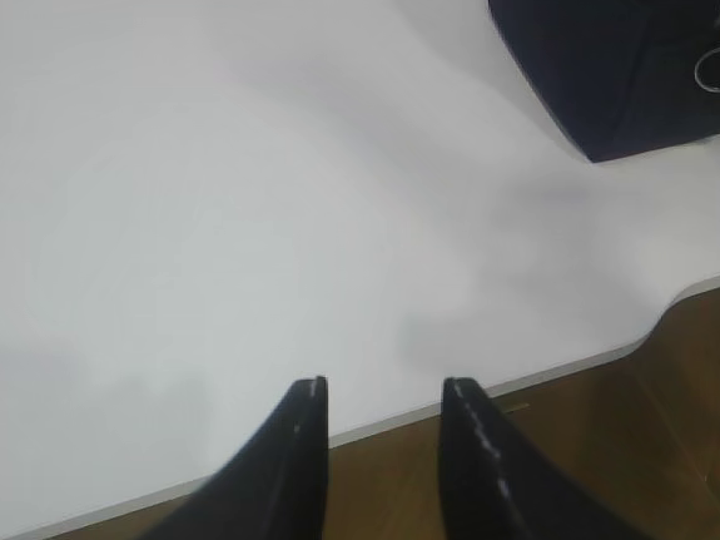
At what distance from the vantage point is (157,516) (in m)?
0.354

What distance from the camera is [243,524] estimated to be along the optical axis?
71mm

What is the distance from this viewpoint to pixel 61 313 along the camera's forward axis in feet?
1.355

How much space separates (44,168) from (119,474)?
0.867ft

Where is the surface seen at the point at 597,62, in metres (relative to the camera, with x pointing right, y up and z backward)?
(0.161, 0.141, -0.414)

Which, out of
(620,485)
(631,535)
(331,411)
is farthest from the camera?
(620,485)

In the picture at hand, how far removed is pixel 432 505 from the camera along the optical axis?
1086mm

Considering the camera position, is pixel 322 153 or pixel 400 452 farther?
pixel 400 452

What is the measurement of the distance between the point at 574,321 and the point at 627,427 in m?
0.887

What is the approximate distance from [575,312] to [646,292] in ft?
0.167

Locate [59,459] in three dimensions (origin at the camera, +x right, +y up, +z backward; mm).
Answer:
(-170, -107, -357)

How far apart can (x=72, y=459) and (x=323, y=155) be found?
0.887 ft

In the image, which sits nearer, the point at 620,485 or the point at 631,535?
the point at 631,535

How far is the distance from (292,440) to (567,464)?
1.152 meters

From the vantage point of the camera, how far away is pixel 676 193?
44.6 centimetres

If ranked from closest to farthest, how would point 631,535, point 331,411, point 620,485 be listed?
point 631,535 → point 331,411 → point 620,485

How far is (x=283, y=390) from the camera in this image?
1.230 ft

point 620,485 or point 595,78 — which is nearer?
point 595,78

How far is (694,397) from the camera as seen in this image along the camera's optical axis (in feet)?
3.886

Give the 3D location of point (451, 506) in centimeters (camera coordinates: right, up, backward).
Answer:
(1.6, -4.1, -10.7)

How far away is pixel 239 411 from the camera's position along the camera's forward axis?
368 mm

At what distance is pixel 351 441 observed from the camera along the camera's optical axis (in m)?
0.365

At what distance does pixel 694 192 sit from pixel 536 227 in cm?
12.1
